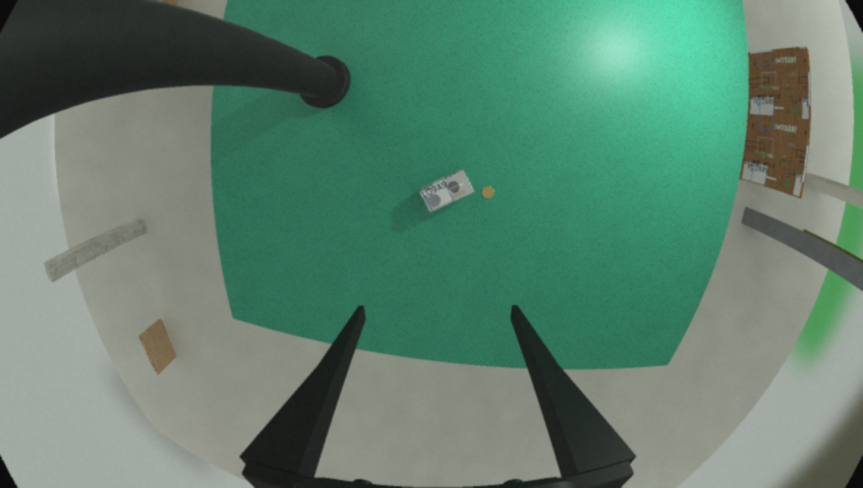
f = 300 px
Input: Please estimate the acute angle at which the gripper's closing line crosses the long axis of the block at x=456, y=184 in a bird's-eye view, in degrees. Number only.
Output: 26
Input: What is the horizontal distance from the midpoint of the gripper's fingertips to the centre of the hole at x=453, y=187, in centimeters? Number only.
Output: 1.7
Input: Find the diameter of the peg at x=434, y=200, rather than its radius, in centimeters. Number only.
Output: 1.9
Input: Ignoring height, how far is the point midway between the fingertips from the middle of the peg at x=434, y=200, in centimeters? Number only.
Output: 2.1
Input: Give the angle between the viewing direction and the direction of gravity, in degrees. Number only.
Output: 21
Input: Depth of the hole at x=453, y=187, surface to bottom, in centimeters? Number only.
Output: 0.9
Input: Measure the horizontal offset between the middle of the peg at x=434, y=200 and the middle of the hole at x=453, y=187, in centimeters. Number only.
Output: 3.5
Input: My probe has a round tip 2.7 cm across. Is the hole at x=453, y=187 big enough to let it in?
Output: no
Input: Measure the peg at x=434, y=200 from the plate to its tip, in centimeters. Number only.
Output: 0.6
